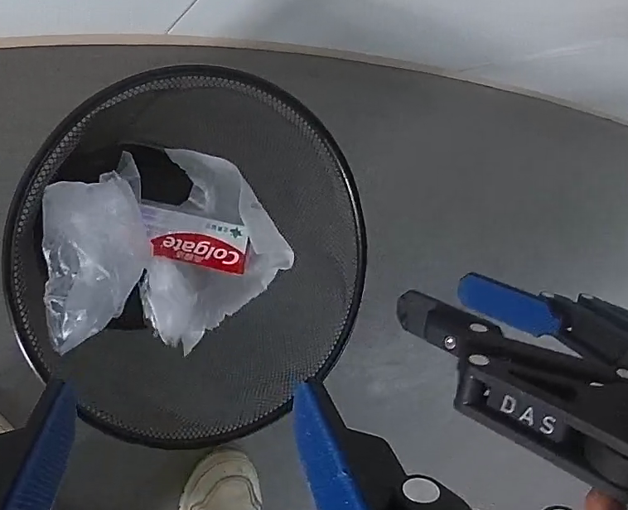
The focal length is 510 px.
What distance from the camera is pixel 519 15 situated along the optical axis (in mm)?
418

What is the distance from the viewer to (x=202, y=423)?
0.343 metres

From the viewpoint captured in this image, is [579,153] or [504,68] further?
[579,153]

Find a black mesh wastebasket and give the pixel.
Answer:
[269, 343]

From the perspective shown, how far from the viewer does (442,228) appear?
734mm

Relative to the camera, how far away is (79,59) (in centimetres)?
45.4

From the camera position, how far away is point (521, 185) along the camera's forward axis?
82.6cm

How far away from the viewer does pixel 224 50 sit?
525mm

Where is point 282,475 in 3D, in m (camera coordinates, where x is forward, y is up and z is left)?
(0.667, -0.307, 0.033)

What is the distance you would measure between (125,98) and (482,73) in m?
0.540

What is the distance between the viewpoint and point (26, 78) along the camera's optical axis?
430mm

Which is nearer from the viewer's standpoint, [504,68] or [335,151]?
[335,151]

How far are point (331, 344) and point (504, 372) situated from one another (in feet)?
0.725

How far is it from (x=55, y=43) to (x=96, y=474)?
1.627 ft

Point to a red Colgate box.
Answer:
(200,248)

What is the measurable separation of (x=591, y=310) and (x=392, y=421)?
581 millimetres

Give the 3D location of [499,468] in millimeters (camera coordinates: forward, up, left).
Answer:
(939, -421, -405)

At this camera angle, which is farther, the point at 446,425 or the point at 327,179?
the point at 446,425

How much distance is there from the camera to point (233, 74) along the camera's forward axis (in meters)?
0.325
